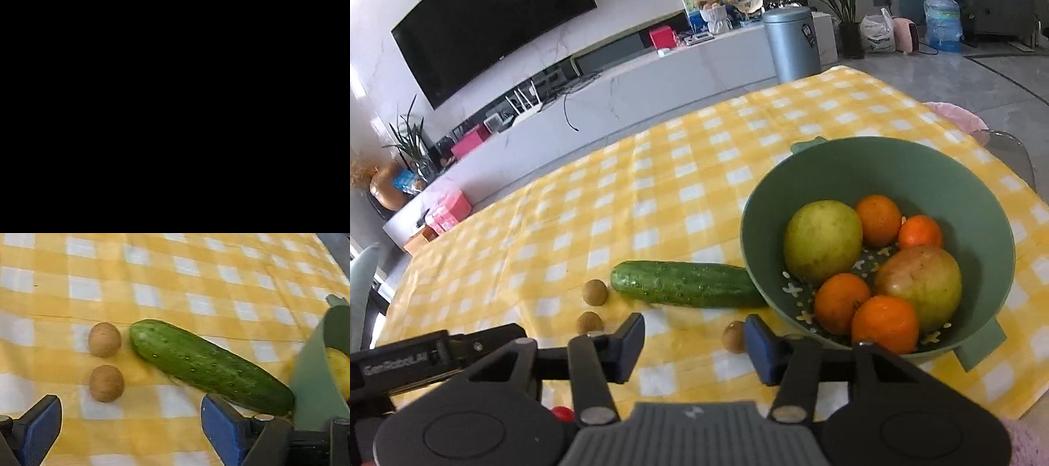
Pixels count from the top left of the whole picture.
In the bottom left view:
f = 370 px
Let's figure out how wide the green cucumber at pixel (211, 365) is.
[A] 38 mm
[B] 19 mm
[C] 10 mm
A
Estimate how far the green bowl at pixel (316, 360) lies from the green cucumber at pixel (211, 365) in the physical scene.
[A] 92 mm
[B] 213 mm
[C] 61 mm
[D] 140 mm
A
